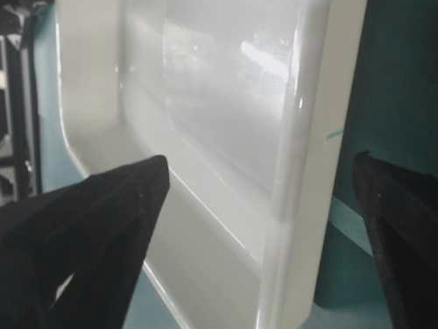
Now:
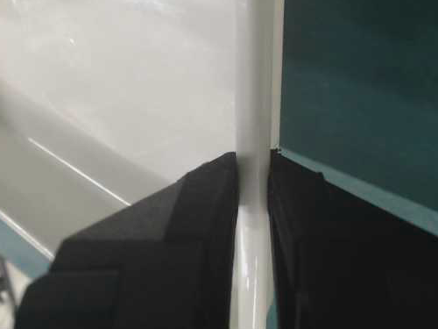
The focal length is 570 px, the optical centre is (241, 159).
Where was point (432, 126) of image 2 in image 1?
[426, 149]
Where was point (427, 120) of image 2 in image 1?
[423, 141]
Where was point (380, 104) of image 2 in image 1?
[378, 116]
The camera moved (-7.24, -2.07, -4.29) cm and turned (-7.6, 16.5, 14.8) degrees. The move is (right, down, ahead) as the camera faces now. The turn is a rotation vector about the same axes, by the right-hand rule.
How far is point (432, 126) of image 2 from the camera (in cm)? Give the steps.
Same point in image 1: (426, 149)
Lens distortion: small
Corrected for the turn = (426, 149) rotated by (7.6, -16.5, -14.8) degrees = (241, 50)
Parallax in x = 241 - 432 = -191 px
Pixels from centre = 241 - 241 = 0 px
Depth = (focal length * move right - pixels from centre * move ahead) / parallax = (570 * (-7.24) - 0 * (-4.29)) / (-191) = (-4126.8 - 0) / (-191) = -4126.8 / (-191) = 21.6 cm
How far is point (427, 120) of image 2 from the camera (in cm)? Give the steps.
Same point in image 1: (423, 141)
Lens distortion: small
Corrected for the turn = (423, 141) rotated by (7.6, -16.5, -14.8) degrees = (236, 43)
Parallax in x = 236 - 427 = -191 px
Pixels from centre = 236 - 241 = -5 px
Depth = (focal length * move right - pixels from centre * move ahead) / parallax = (570 * (-7.24) - (-5) * (-4.29)) / (-191) = (-4126.8 - 21.45) / (-191) = -4148.25 / (-191) = 21.7 cm
